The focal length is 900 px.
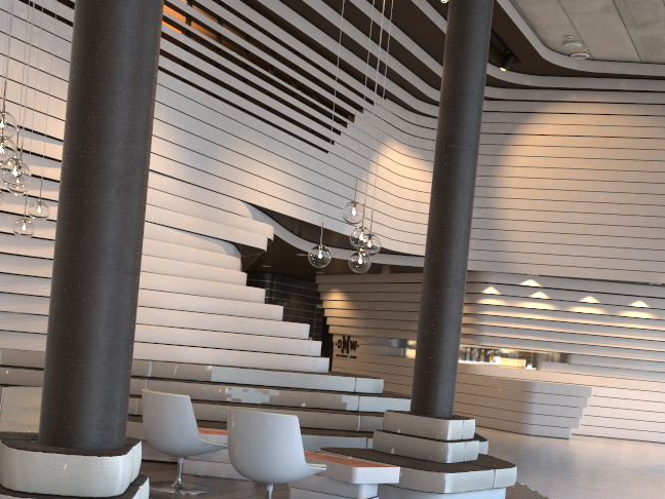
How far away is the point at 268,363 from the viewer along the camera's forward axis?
962cm

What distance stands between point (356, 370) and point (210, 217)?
29.5ft

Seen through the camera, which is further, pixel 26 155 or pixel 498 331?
pixel 498 331

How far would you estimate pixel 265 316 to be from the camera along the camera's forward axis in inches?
397

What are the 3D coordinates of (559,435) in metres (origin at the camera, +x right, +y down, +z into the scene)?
(3.83, 3.13, 15.06)

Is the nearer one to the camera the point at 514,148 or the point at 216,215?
the point at 216,215

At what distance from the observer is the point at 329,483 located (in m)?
6.62

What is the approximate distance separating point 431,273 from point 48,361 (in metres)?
4.49

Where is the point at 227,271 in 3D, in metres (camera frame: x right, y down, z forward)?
(-1.20, 0.25, 10.30)

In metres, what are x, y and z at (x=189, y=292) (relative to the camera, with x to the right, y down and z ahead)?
(-1.53, 0.45, 9.64)

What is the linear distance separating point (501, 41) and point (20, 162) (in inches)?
415

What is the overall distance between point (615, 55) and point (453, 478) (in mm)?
9971

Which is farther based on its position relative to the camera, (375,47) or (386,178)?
(386,178)

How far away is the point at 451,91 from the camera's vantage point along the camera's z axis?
7.94 m

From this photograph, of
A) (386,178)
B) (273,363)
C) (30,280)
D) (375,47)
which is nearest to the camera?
(30,280)

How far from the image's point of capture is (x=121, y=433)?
3.86 m

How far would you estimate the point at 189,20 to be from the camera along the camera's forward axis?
10318 mm

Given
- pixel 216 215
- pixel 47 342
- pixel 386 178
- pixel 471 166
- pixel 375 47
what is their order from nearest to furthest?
pixel 47 342 < pixel 471 166 < pixel 216 215 < pixel 375 47 < pixel 386 178

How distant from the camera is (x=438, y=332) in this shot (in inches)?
303

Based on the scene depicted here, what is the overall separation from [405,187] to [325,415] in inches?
286

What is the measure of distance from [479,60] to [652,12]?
615cm

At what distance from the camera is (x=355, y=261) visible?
6724mm

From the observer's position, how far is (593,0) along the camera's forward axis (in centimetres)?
1277
